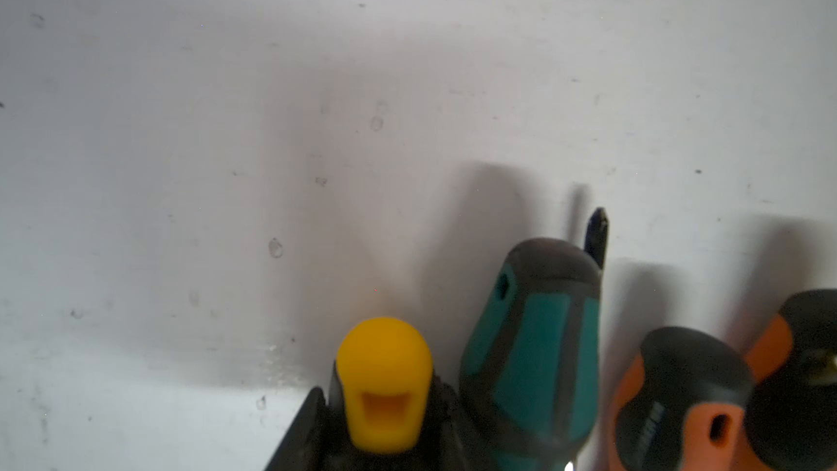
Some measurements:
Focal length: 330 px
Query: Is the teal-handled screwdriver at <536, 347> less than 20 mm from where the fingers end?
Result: no
